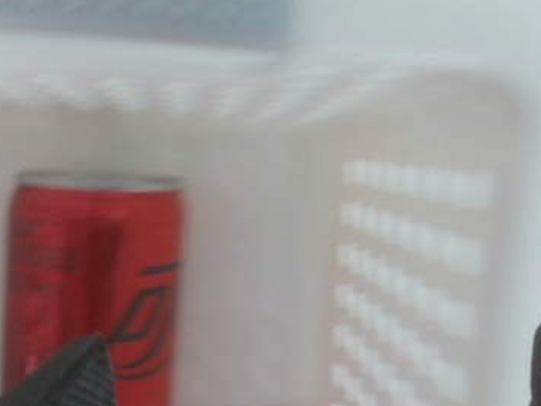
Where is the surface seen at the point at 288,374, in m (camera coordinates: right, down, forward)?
(0.007, 0.065, 0.259)

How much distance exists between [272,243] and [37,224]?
0.267 ft

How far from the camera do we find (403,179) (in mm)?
226

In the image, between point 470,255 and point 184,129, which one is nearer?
point 470,255

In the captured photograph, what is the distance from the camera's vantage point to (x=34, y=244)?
218 millimetres

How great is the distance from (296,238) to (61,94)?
0.311ft

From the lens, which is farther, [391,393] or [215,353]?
[215,353]

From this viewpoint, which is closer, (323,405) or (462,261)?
(462,261)

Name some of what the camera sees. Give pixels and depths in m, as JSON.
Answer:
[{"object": "red can", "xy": [96, 311], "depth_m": 0.217}]

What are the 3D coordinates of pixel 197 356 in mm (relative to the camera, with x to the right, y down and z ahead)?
(-27, 57, 254)

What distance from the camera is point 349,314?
0.248 meters

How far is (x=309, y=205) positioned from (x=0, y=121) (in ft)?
0.373

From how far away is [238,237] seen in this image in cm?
25.1

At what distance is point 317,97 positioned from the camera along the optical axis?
0.233m

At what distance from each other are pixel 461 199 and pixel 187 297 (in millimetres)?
105

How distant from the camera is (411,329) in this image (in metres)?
0.220

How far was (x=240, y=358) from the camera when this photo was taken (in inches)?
10.06

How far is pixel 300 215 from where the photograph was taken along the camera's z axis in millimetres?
254
